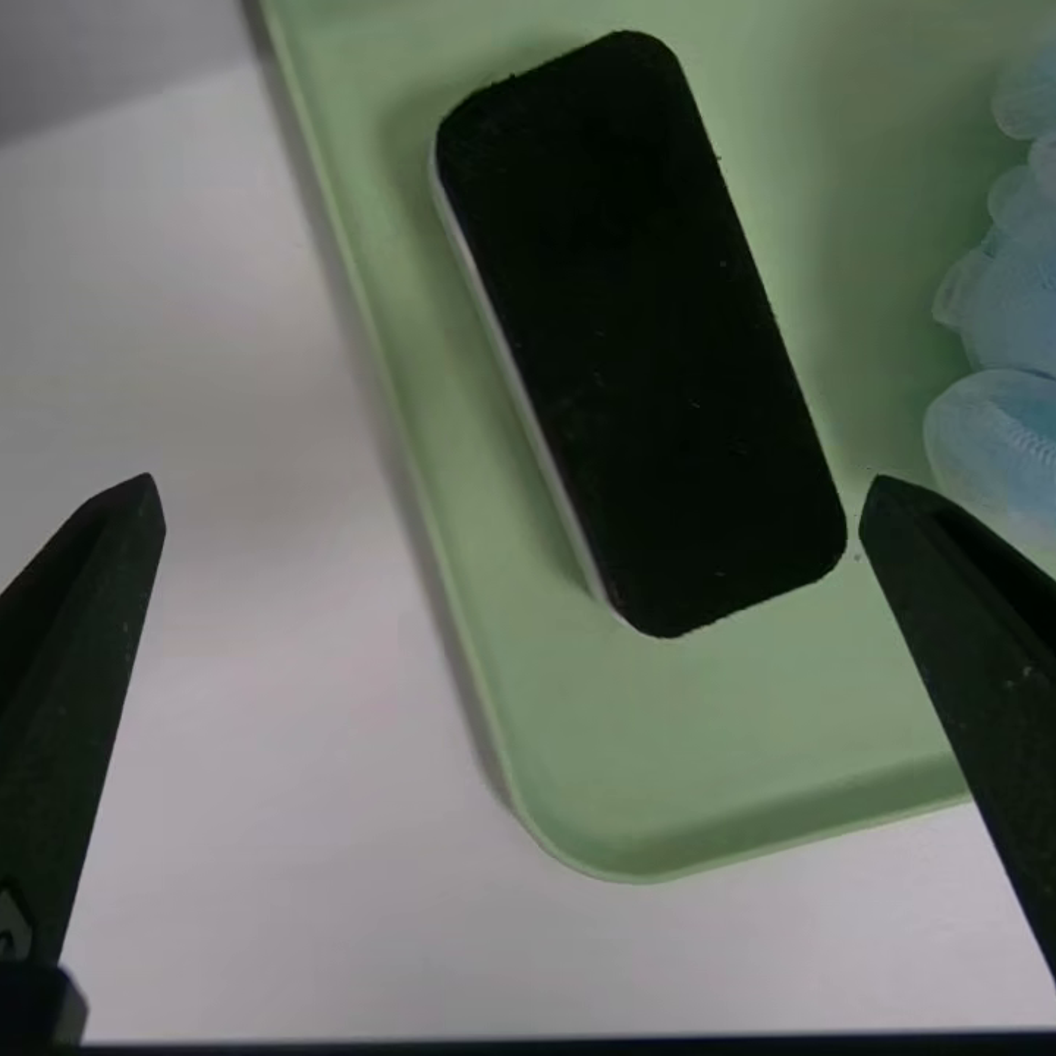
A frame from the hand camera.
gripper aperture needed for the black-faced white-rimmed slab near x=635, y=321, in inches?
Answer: It measures about 2.2 inches.
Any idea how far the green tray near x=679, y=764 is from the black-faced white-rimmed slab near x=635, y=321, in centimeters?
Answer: My estimate is 11.9 centimeters.
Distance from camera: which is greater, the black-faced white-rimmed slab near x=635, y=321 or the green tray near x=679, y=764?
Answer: the green tray
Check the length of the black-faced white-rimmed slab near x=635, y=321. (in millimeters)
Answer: I'd guess 123 millimeters.
